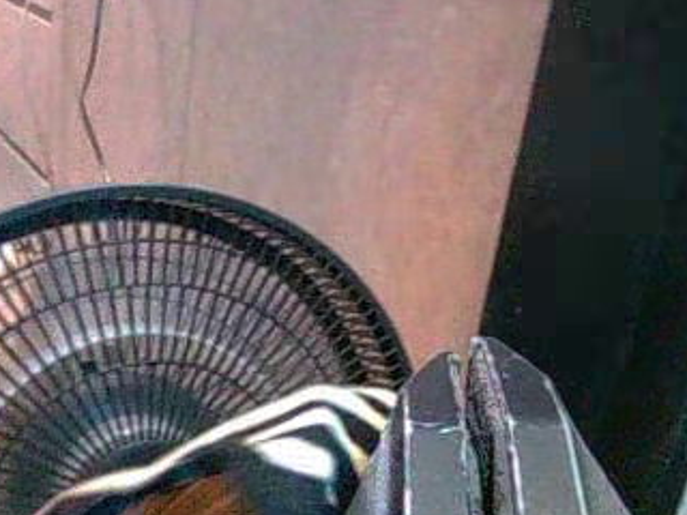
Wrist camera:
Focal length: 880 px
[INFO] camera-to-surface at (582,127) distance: 43.0cm.
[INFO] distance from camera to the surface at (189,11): 89.9cm.
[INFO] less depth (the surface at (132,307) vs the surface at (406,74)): The surface at (132,307).
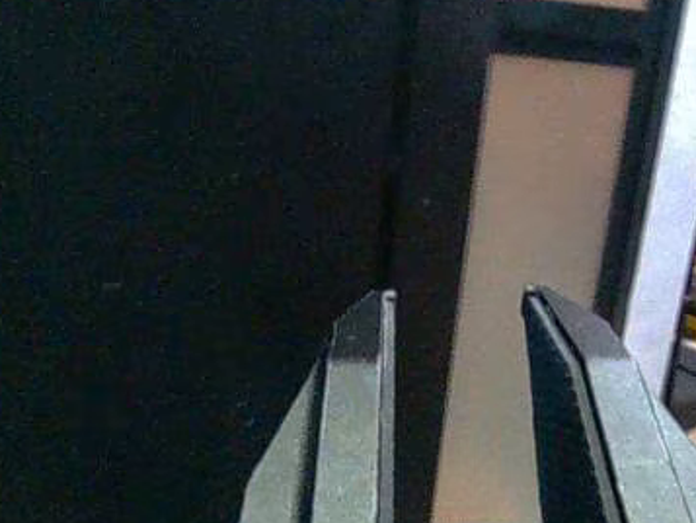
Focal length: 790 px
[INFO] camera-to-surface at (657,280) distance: 135.8cm.
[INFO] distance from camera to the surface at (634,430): 7.9cm.
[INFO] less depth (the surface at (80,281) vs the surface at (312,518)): The surface at (312,518).
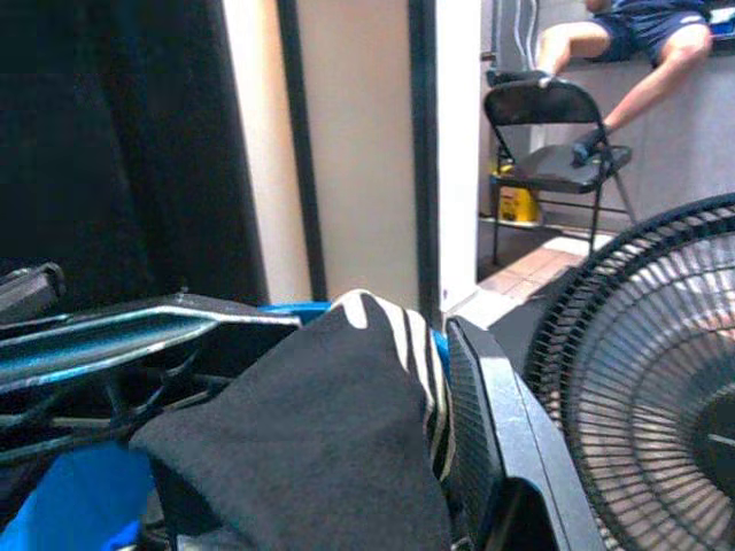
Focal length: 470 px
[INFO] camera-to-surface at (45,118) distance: 41.3cm.
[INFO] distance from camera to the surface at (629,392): 36.3cm.
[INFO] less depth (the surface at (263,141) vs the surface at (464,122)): The surface at (263,141).
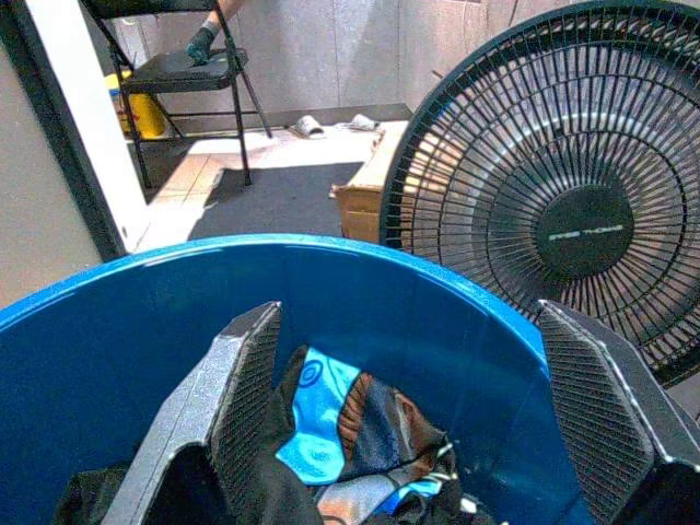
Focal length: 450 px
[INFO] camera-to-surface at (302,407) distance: 30.9cm.
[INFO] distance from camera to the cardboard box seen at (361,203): 109.4cm.
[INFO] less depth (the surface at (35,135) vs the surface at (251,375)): The surface at (251,375).
